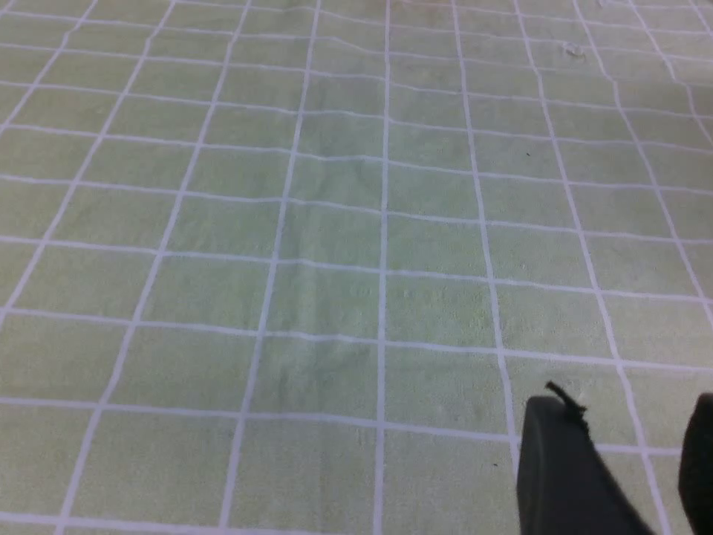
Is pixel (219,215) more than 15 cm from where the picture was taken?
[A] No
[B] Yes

B

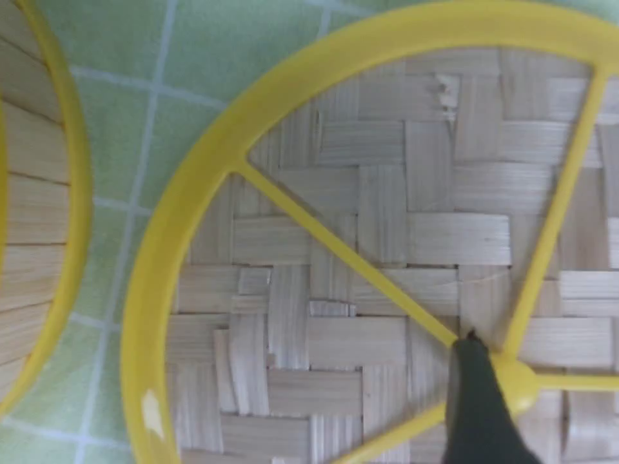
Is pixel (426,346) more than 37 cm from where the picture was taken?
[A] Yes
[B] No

B

